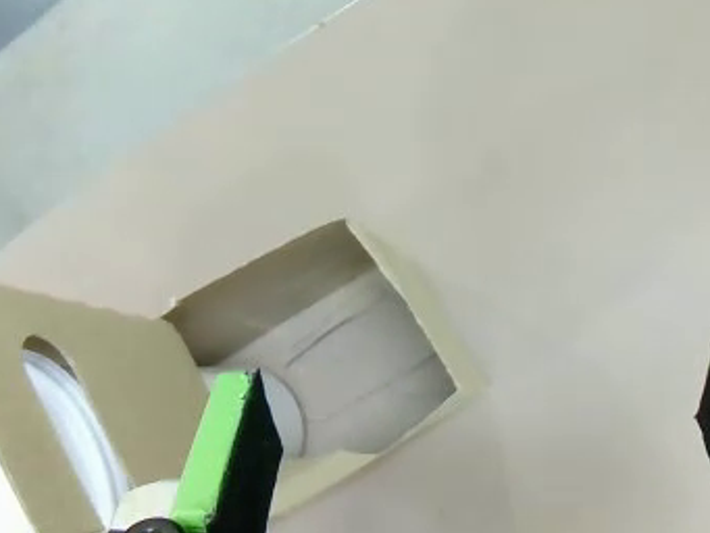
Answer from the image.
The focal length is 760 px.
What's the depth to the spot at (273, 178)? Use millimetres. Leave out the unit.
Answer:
413
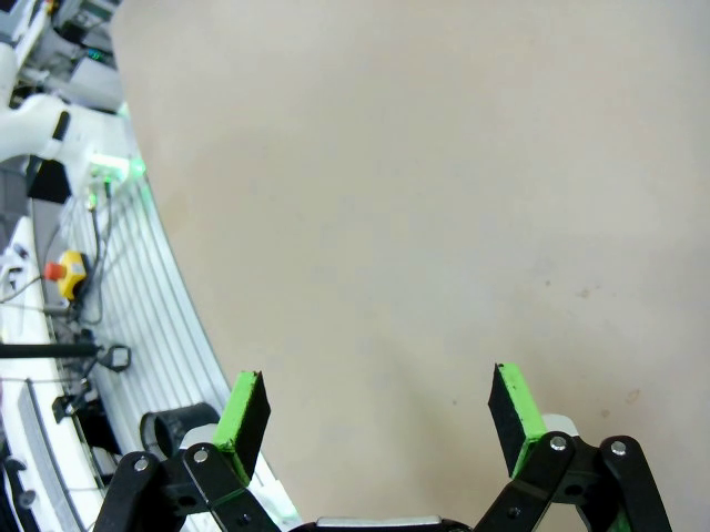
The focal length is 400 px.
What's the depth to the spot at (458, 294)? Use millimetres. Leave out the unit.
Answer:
274
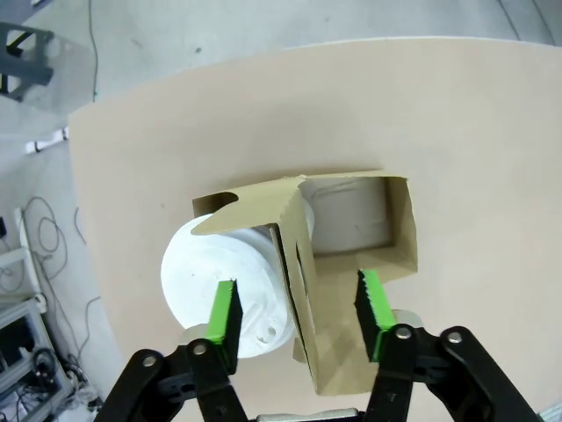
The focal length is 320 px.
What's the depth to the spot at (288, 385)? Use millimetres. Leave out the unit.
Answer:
377
